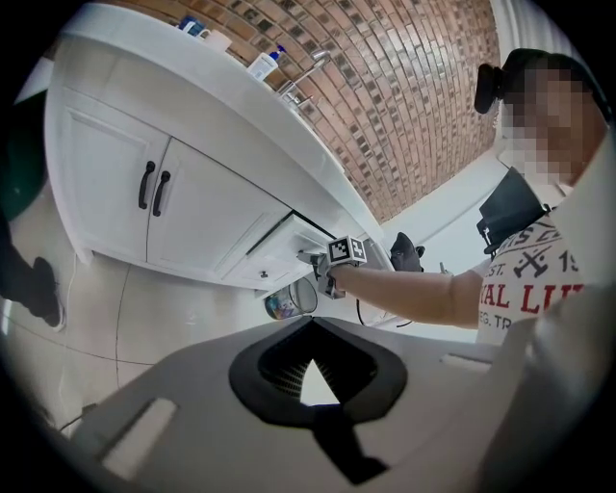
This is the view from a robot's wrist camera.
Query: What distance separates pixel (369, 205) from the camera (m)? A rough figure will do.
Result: Maybe 1.26 m.
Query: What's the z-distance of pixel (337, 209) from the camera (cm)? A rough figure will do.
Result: The depth is 42 cm.
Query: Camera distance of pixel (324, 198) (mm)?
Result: Somewhere near 374 mm.
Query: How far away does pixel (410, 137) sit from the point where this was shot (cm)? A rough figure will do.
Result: Close to 77 cm.
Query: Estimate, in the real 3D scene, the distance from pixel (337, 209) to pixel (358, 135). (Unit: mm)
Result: Roughly 655 mm.
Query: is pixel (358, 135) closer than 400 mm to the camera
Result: No.
